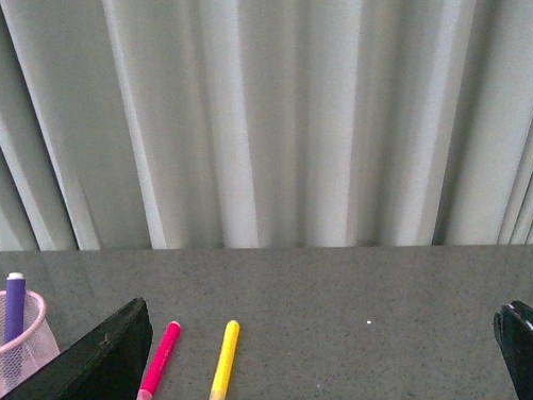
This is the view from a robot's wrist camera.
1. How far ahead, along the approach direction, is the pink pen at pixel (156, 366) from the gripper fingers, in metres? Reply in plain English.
The fingertips would draw even with the pink pen at pixel (156, 366) after a forward move of 0.229 metres.
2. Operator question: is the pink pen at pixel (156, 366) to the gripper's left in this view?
yes
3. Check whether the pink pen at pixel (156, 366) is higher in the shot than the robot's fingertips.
No.
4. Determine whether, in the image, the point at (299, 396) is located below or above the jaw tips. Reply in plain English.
In the image, the point at (299, 396) is below the jaw tips.
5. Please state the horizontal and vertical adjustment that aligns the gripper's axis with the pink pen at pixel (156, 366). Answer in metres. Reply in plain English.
In the gripper frame, pointing the fingers straight at the pink pen at pixel (156, 366) calls for a shift of 0.141 metres left and 0.287 metres down.
